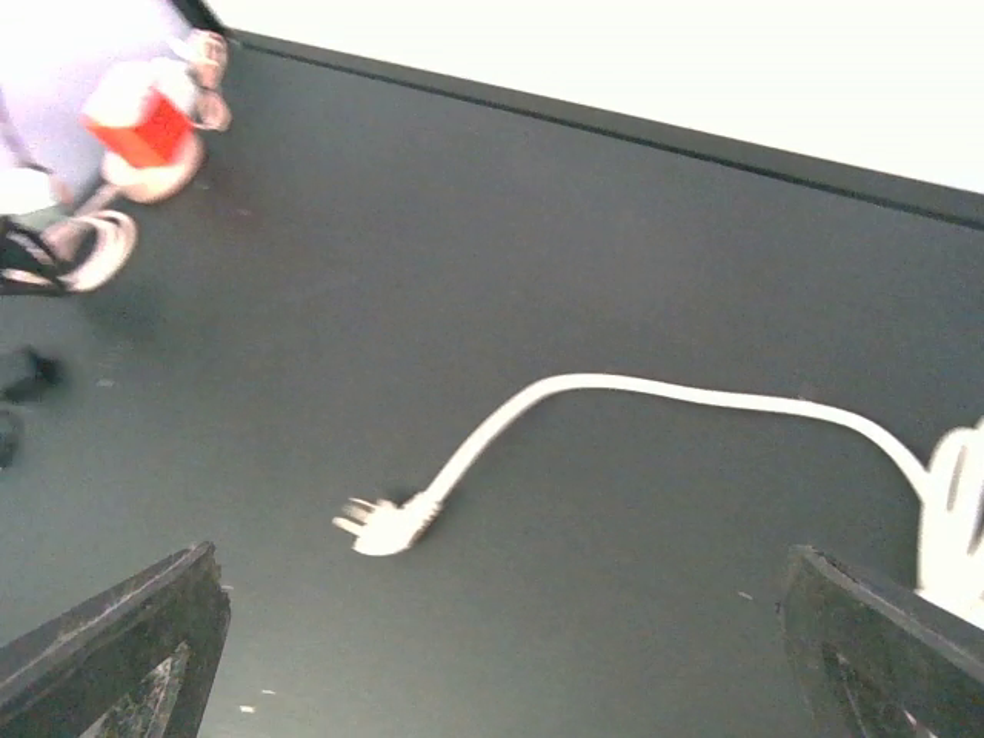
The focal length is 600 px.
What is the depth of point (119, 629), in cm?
7.0
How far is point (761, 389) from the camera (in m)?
0.350
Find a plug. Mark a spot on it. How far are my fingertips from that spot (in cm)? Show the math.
Where the fingertips would meet: pixel (503, 580), depth ≈ 9.6 cm
Plug: pixel (385, 526), depth ≈ 38.1 cm
Ahead = object depth − fingertip depth = 38.1 − 9.6 = 28.5 cm
Right of the fingertips ≈ -6.7 cm
Down from the fingertips ≈ 6.5 cm
Distance = √(ahead² + right² + down²) = √(28.5² + (-6.7)² + 6.5²) = 30.0 cm
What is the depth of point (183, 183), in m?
0.644
